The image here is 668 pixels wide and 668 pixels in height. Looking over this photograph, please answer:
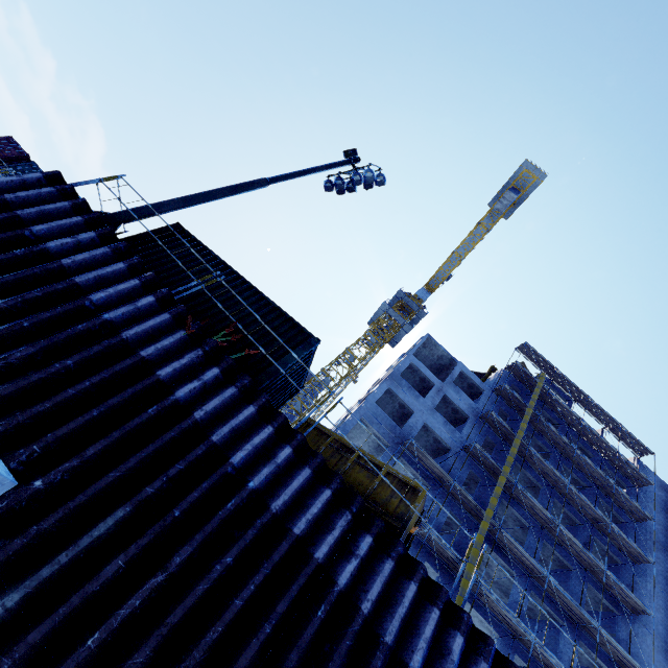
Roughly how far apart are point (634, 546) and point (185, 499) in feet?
117

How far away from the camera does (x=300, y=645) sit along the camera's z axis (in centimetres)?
455

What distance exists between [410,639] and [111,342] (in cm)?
685

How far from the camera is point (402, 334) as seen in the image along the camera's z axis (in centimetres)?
4925

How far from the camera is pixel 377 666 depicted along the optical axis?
4730 mm

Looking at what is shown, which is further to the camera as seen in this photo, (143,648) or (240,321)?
(240,321)

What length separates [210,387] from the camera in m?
6.19

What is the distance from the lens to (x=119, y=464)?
4.95 meters

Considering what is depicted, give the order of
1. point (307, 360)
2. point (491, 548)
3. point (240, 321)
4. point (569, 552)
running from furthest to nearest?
point (569, 552) → point (491, 548) → point (307, 360) → point (240, 321)

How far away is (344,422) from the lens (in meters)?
24.7

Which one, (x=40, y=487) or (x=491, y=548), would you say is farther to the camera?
(x=491, y=548)

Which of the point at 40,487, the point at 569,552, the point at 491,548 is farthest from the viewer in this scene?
the point at 569,552

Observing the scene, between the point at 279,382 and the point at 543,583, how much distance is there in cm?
2601

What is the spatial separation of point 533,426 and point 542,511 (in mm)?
8323

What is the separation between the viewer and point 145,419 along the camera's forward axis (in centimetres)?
539

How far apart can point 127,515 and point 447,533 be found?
2827 centimetres

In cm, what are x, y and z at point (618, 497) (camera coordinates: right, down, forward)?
(2485, 1427, 2919)

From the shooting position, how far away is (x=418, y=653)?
499 centimetres

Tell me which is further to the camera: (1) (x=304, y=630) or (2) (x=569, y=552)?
(2) (x=569, y=552)

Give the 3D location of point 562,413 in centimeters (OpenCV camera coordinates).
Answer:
(2326, 814, 3406)

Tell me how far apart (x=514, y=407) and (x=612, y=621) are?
53.2 feet

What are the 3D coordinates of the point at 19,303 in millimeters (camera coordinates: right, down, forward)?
(-5355, -524, 5684)

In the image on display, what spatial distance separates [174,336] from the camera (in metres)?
6.36
